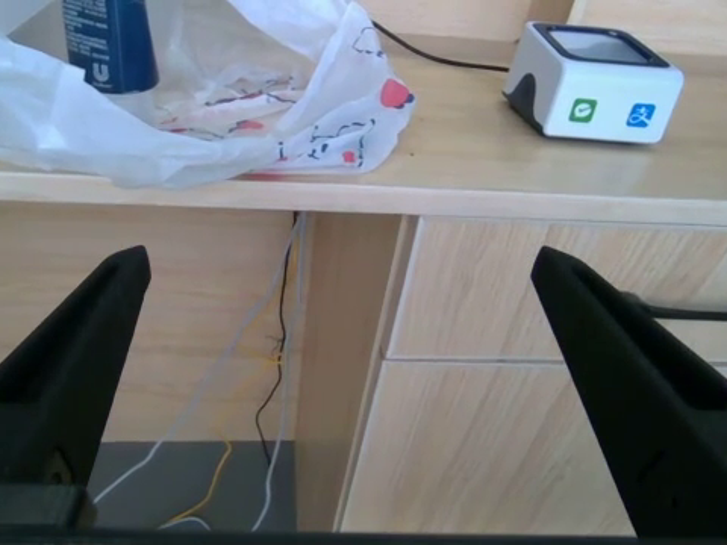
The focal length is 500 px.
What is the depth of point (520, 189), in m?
0.313
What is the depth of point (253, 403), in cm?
112.2
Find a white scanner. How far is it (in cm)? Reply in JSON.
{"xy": [589, 84], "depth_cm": 36.9}
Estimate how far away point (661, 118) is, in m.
0.380
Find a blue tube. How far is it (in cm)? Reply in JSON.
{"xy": [109, 37], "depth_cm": 30.6}
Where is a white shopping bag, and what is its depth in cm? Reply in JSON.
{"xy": [203, 123], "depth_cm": 35.9}
